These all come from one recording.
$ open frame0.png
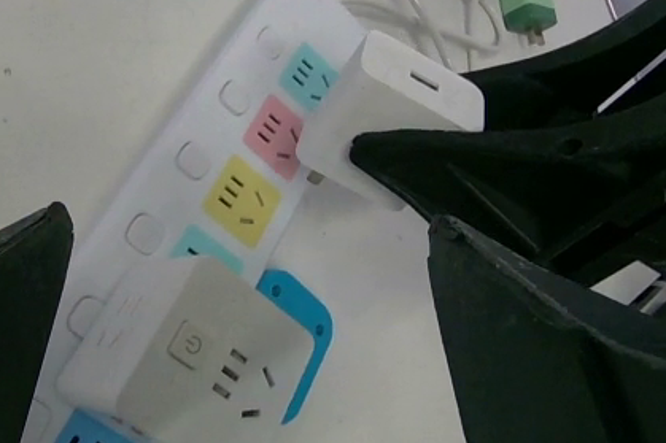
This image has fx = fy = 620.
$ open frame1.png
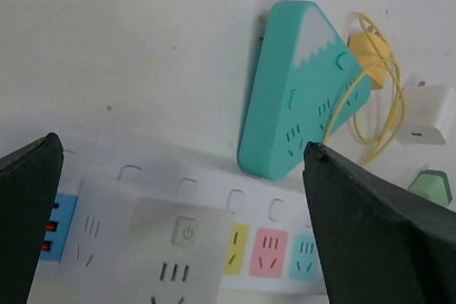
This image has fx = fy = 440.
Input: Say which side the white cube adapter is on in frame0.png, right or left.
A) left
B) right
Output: A
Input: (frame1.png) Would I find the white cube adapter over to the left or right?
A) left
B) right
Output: A
